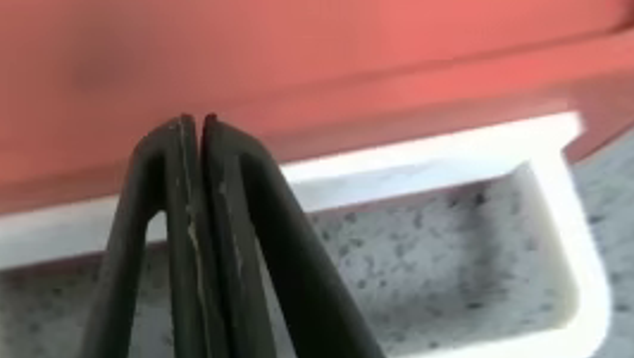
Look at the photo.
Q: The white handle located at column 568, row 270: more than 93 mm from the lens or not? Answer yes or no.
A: yes
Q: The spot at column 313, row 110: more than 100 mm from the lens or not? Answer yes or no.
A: yes
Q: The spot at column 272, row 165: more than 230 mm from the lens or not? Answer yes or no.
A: no
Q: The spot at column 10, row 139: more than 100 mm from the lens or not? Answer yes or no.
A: yes
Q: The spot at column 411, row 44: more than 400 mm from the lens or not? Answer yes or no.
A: no
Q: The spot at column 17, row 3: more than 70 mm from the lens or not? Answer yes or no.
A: yes
